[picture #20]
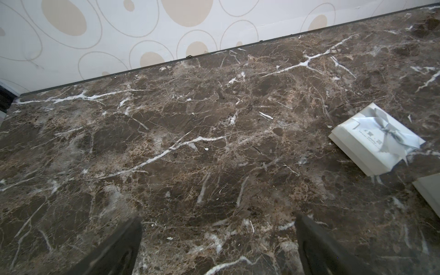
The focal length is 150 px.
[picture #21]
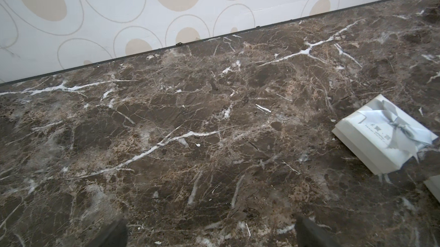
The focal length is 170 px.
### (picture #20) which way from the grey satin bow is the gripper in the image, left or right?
Left.

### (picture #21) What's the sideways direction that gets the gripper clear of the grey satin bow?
Left.

